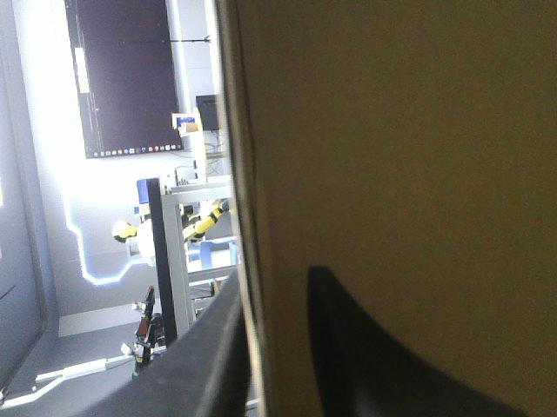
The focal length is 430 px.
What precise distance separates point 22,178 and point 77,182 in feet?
1.674

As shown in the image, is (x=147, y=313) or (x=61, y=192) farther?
(x=61, y=192)

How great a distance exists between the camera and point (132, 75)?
463.9 cm

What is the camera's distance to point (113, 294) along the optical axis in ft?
16.156

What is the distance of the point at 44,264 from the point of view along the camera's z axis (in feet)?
15.385

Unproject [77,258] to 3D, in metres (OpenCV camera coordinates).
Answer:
(-2.187, 0.793, 4.801)

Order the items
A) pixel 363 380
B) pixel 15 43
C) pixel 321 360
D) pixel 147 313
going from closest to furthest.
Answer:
pixel 363 380
pixel 321 360
pixel 147 313
pixel 15 43

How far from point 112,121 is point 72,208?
1.066 m

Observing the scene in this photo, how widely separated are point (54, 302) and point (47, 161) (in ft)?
5.148

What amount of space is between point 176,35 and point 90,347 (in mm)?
3464

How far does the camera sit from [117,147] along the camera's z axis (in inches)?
184.76

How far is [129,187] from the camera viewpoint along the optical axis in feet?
15.766

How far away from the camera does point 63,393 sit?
12.089ft

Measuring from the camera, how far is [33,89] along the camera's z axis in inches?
179.12

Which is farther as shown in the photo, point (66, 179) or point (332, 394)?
point (66, 179)

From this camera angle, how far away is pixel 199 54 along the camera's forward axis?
4.767 metres

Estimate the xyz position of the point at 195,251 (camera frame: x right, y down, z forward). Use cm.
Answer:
(-70.5, 57.5, 382.5)
